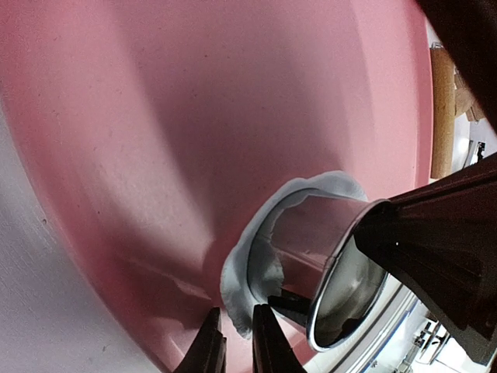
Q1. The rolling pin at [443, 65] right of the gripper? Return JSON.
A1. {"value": true}

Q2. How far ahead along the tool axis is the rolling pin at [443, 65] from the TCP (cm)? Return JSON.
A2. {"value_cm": 10.3}

